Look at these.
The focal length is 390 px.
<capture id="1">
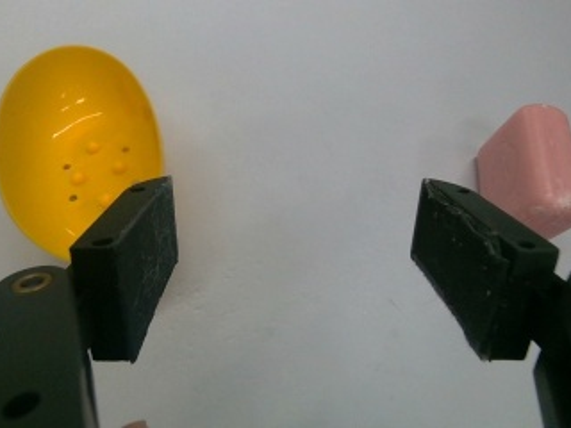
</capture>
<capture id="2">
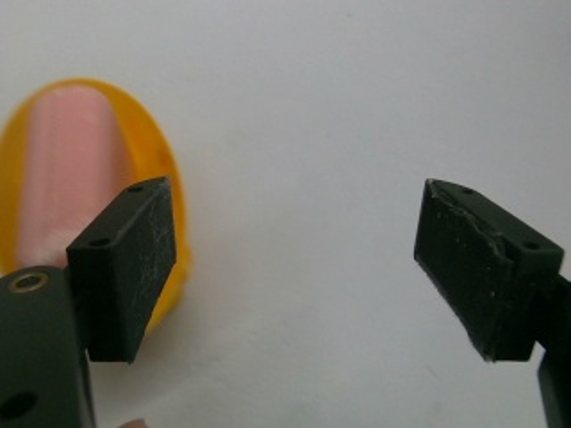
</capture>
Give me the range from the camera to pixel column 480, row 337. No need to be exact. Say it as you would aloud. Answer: eight centimetres
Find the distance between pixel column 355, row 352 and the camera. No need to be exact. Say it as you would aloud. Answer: nineteen centimetres
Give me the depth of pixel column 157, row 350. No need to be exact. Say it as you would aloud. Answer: eighteen centimetres
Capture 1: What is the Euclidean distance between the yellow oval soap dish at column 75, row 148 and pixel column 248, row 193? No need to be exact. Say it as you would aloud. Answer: ten centimetres
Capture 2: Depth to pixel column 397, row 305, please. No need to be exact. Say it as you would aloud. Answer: twenty-one centimetres
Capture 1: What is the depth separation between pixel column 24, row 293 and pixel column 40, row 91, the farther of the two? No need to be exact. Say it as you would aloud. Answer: thirteen centimetres
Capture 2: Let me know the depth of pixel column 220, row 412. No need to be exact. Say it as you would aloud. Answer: seventeen centimetres
